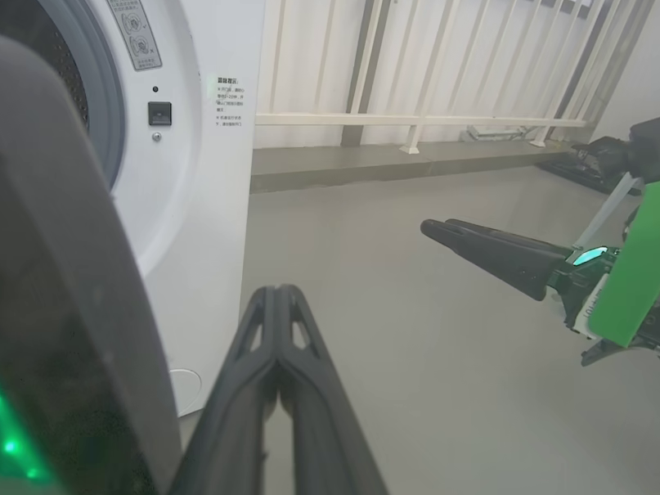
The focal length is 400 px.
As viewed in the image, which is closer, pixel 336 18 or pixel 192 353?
pixel 192 353

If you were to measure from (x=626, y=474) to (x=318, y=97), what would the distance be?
124.6cm

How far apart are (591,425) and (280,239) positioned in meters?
0.79

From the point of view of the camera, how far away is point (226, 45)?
0.33m

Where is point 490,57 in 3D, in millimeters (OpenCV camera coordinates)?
(619, -736, 1576)

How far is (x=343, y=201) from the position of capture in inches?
56.71

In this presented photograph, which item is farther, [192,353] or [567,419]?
[567,419]

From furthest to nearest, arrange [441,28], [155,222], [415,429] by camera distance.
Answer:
[441,28]
[415,429]
[155,222]

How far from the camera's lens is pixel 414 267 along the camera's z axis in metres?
1.13

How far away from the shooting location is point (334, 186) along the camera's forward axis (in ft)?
5.04

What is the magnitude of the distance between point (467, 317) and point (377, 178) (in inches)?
31.85

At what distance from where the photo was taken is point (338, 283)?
3.286 ft

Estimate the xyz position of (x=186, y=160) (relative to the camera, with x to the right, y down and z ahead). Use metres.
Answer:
(-0.144, -0.087, 0.387)

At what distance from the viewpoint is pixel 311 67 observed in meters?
1.32

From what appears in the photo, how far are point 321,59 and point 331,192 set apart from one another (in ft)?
1.52

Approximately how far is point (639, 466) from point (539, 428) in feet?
0.51

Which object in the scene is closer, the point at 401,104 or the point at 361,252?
the point at 361,252

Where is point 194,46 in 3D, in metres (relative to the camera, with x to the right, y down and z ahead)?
(-0.114, -0.170, 0.319)

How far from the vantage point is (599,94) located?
2032 mm

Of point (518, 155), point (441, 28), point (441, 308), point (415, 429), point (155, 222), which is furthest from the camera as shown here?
point (518, 155)

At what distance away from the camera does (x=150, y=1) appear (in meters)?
0.29

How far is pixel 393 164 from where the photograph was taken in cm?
163.9

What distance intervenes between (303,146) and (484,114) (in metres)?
0.80
